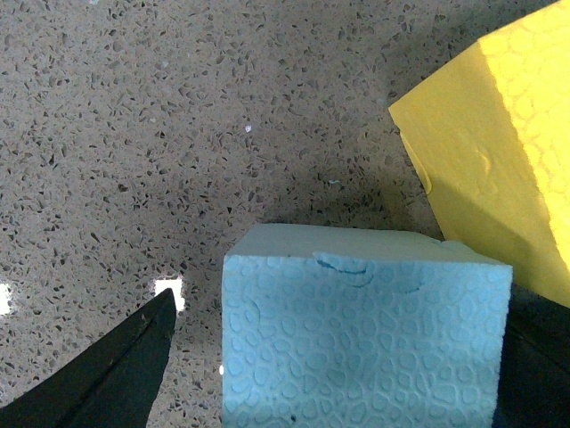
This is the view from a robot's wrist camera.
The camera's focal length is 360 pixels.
After rotating the frame by 180°, which direction from the block @ (365,329), right or left, would you look to find the yellow cube @ (499,142)?
Left.
If a horizontal line swept up the image from its bottom edge, which would it touch first, the yellow cube @ (499,142) or the block @ (365,329)?
The block.
Would a right-to-left scan of this photo reach the block @ (365,329) before the yellow cube @ (499,142)?
No.
